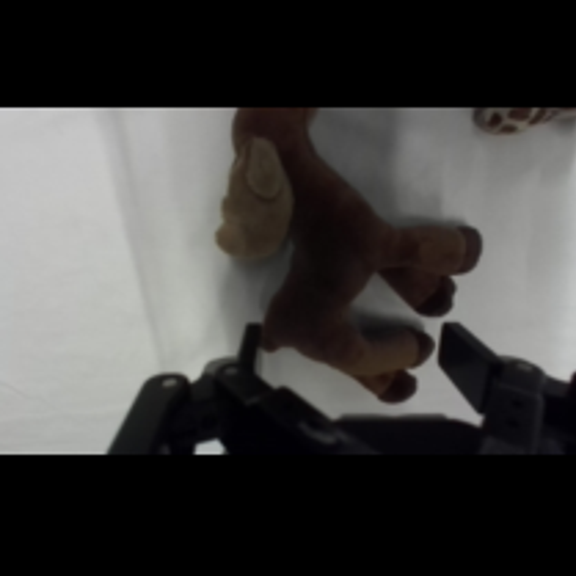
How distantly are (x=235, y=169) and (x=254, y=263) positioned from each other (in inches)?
3.16

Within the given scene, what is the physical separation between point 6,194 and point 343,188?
0.757 feet

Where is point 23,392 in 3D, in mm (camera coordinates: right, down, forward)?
(-223, 89, 286)

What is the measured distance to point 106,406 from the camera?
28.7 centimetres

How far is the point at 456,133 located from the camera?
209mm

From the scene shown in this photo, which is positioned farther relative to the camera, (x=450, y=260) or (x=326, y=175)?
(x=450, y=260)

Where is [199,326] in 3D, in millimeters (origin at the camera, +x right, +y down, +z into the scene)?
(-68, 30, 260)

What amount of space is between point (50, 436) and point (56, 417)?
23 mm

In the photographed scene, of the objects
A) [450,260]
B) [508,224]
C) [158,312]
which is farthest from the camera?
[158,312]

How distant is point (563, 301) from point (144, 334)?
317 millimetres

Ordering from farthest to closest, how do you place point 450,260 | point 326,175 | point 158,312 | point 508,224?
point 158,312 > point 508,224 > point 450,260 > point 326,175

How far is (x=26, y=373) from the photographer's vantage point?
0.280 meters

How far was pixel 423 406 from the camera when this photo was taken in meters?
0.274

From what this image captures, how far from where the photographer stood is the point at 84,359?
0.896 ft

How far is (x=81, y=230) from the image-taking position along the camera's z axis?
23.9cm

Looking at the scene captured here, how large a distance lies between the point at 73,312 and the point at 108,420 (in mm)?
101

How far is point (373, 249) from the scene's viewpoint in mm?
187

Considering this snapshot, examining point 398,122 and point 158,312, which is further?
point 158,312

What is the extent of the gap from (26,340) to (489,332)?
362mm

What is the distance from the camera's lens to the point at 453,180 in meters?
0.218

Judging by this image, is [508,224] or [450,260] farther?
[508,224]

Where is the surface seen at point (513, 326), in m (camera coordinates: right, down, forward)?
(0.170, 0.029, 0.249)

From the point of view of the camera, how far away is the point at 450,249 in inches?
7.85
